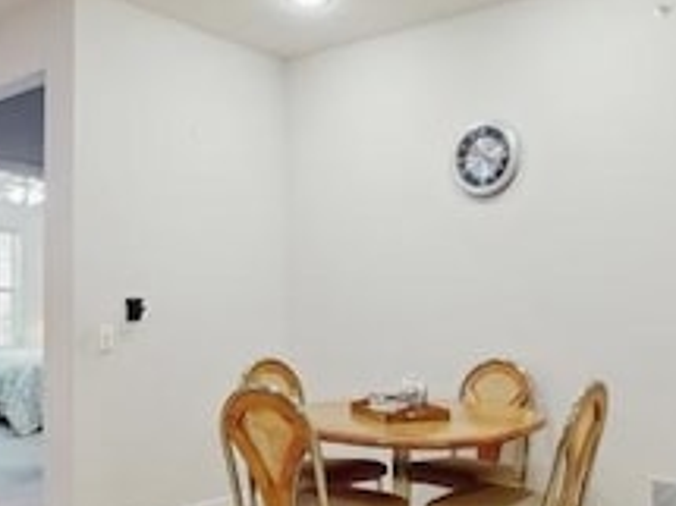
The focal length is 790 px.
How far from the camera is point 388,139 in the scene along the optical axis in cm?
445

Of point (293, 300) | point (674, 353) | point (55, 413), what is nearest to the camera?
point (674, 353)

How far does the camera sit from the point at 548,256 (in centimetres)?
374

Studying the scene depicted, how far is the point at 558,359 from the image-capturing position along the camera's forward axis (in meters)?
3.68

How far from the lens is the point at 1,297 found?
9.98 meters

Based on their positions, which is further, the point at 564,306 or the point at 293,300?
the point at 293,300

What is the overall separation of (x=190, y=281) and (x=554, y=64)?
2.21 metres

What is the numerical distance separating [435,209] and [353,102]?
88 cm

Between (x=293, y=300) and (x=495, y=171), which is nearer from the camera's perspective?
(x=495, y=171)

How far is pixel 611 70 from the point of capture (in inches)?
141

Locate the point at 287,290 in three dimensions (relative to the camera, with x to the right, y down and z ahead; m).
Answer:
(-0.28, 0.25, 4.93)

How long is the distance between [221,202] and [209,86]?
649 millimetres

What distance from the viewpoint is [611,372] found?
11.4ft

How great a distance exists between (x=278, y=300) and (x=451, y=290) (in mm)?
1236

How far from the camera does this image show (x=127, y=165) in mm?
4157

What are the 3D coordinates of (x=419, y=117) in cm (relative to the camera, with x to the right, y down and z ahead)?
(47, -71, 431)

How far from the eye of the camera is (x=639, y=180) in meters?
3.46

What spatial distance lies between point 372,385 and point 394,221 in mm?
925

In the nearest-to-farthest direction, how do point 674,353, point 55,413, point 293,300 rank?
point 674,353 < point 55,413 < point 293,300

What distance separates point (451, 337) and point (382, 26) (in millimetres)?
1737

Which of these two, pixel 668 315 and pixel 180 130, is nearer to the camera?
pixel 668 315

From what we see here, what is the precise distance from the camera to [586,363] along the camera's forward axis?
3.58 m

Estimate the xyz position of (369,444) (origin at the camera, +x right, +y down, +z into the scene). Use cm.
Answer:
(12, 68, 276)
